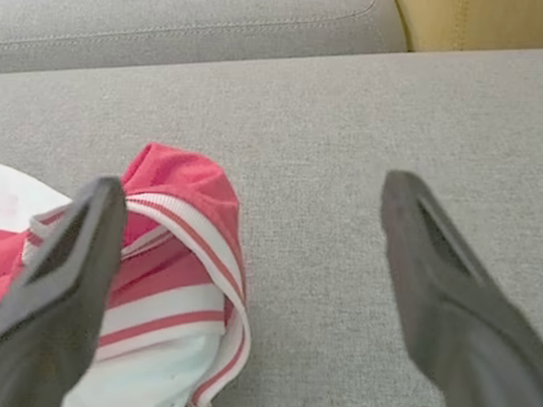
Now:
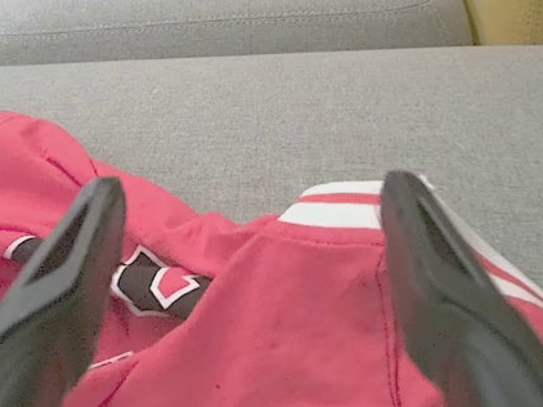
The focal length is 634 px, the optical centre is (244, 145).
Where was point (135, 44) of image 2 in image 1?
[86, 54]
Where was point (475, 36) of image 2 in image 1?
[409, 43]
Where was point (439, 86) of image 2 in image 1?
[369, 89]
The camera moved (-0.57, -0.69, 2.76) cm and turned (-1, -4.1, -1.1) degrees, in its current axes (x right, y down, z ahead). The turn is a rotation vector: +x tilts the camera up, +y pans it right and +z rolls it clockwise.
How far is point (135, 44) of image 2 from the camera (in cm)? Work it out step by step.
In image 1: (86, 54)
Lens distortion: small
Without the rotation = (86, 54) rotated by (1, 4.1, 1.1) degrees = (135, 42)
Shift in y = 42 - 44 = -2 px, too small to triangulate
Estimated depth ≈ 66.3 cm
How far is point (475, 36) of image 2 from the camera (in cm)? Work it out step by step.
In image 1: (409, 43)
Lens distortion: small
Without the rotation = (409, 43) rotated by (1, 4.1, 1.1) degrees = (461, 33)
Shift in x = 461 - 475 = -14 px
Pixels from centre = 461 - 244 = 217 px
Depth = (focal length × move right - pixels from centre × move ahead) / shift = (634 × (-0.57) - 217 × 2.76) / (-14) = (-361.38 - 598.92) / (-14) = -960.3 / (-14) = 68.6 cm
